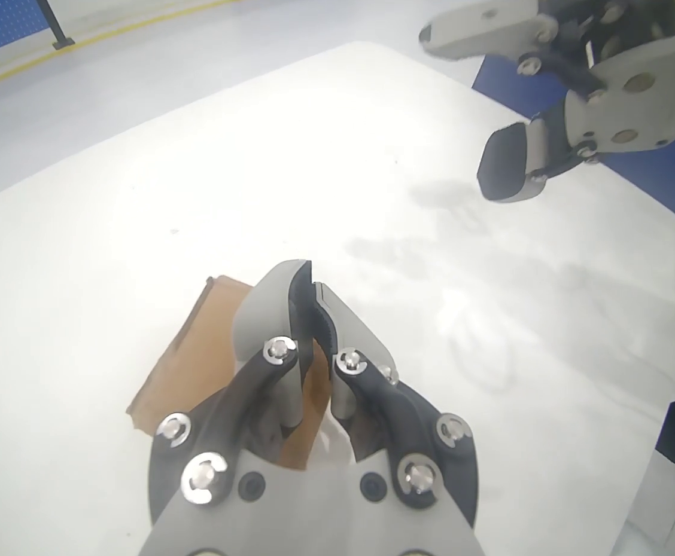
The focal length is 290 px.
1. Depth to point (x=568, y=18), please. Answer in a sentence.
It's roughly 11.3 cm from the lens.
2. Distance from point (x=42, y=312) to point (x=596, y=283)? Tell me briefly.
Looks like 51.0 cm.
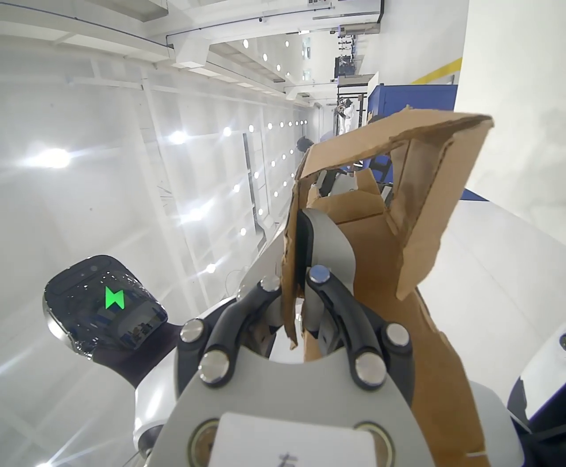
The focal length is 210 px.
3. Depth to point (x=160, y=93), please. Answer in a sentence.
It's roughly 408.3 cm from the lens.
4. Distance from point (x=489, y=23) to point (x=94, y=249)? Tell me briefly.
Looks like 466.2 cm.
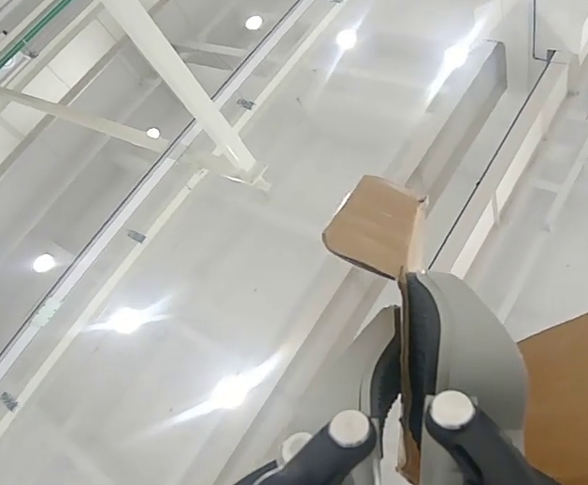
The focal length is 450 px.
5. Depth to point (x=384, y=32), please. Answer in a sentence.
It's roughly 571.2 cm from the lens.
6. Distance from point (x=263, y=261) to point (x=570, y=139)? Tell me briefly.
Looks like 351.8 cm.
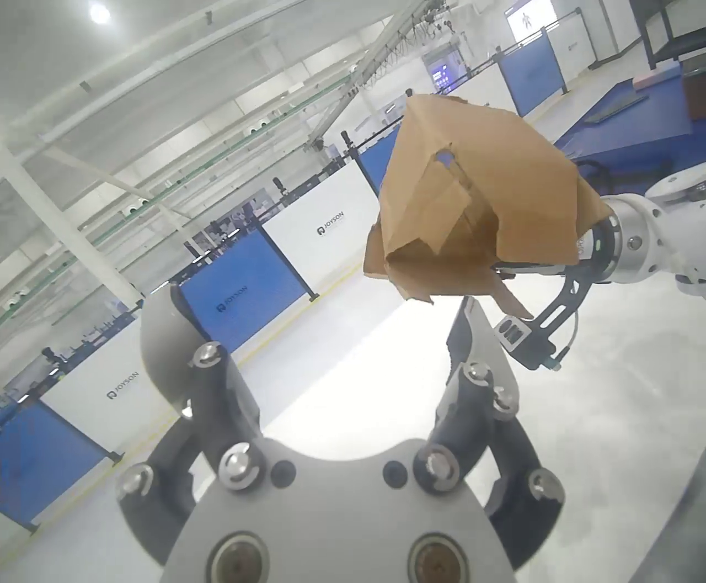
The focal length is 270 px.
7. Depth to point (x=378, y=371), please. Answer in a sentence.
It's roughly 60.4 cm from the lens.
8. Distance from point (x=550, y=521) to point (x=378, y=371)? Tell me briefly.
Looks like 56.2 cm.
